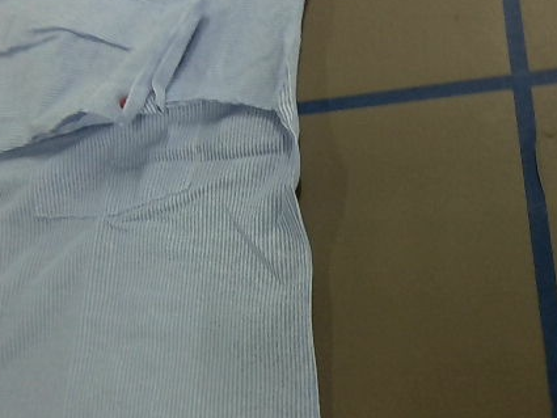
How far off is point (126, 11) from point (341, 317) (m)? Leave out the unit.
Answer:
0.278
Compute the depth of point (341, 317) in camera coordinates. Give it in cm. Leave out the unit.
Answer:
32.8
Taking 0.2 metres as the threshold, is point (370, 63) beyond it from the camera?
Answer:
Yes
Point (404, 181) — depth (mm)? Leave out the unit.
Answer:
343
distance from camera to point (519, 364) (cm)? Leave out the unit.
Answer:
29.3
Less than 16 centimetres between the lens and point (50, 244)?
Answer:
No
